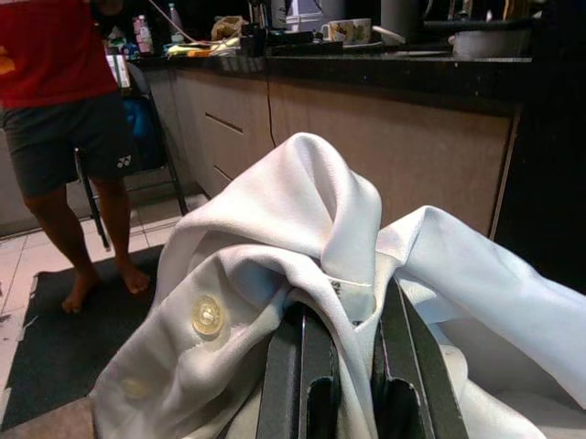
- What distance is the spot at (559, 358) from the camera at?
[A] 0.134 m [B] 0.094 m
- B
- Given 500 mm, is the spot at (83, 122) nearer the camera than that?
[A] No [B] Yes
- A
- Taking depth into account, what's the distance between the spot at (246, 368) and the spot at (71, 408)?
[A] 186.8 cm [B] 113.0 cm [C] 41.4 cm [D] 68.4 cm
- B
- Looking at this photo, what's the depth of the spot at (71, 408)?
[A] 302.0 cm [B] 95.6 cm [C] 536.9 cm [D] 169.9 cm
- B
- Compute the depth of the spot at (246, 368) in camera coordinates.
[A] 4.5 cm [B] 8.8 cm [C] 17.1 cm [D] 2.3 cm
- B
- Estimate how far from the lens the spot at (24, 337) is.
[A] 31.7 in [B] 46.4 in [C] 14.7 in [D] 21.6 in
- B
